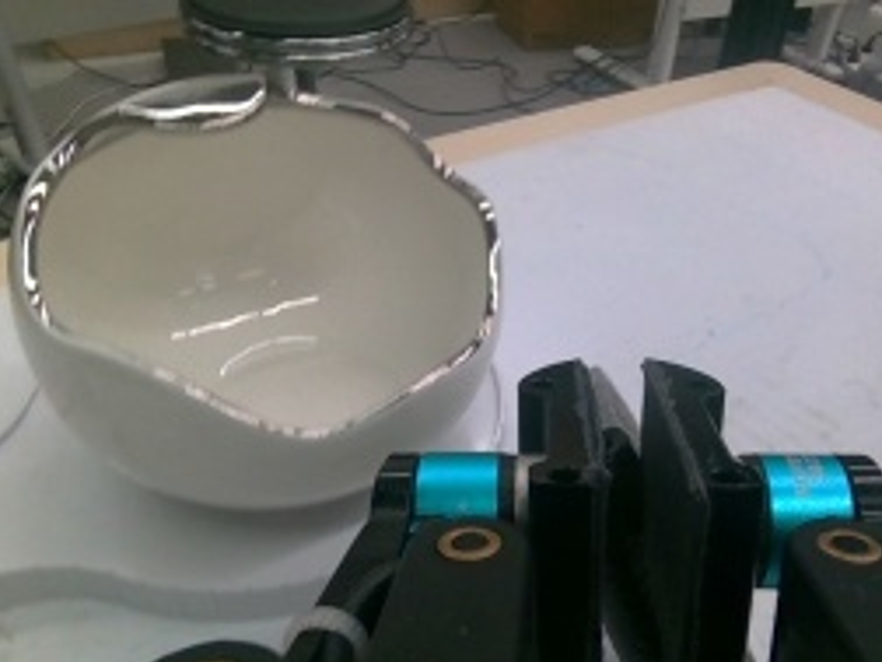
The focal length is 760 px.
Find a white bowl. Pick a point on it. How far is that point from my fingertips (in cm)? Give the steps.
Where the fingertips would meet: at (610, 470), depth ≈ 11.4 cm
White bowl: at (253, 246), depth ≈ 27.1 cm
Ahead = object depth - fingertip depth = 27.1 - 11.4 = 15.7 cm
Right of the fingertips ≈ -11.4 cm
Down from the fingertips ≈ -7.0 cm
Distance = sqrt(ahead^2 + right^2 + down^2) = sqrt(15.7^2 + (-11.4)^2 + (-7.0)^2) = 20.6 cm
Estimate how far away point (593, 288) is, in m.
0.374
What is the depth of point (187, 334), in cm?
25.7
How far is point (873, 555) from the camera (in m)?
0.072
